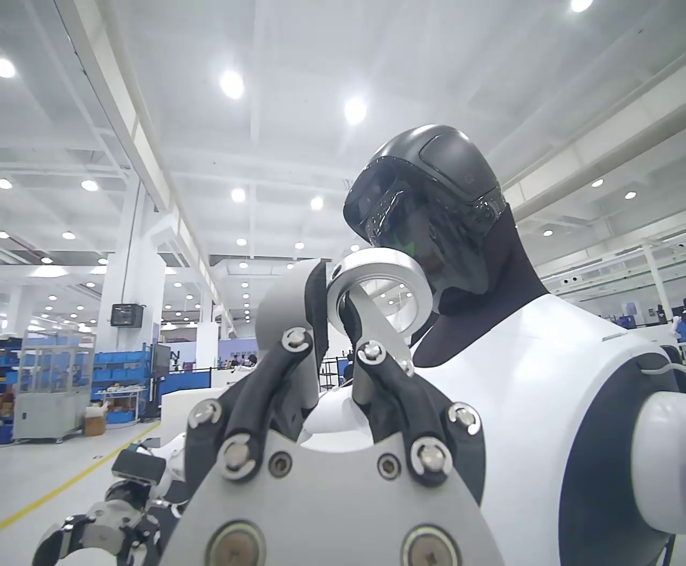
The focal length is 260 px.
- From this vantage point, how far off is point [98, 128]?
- about 4228 millimetres
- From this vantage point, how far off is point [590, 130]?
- about 4660 millimetres
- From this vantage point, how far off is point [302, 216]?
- about 7116 millimetres
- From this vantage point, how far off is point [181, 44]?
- about 3521 millimetres
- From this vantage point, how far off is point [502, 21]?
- about 3314 millimetres
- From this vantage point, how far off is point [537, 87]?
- about 4152 millimetres
